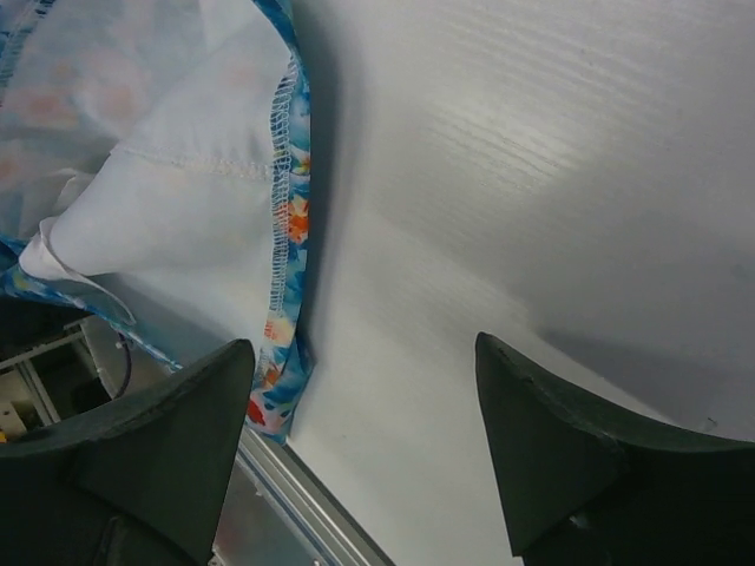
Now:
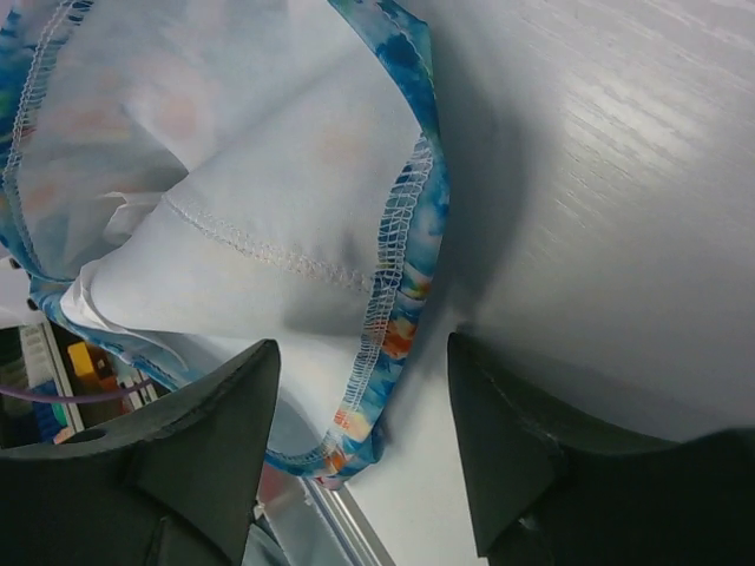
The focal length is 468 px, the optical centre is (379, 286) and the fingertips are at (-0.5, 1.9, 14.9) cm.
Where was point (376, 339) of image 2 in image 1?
[283, 226]
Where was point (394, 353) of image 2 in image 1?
[298, 237]
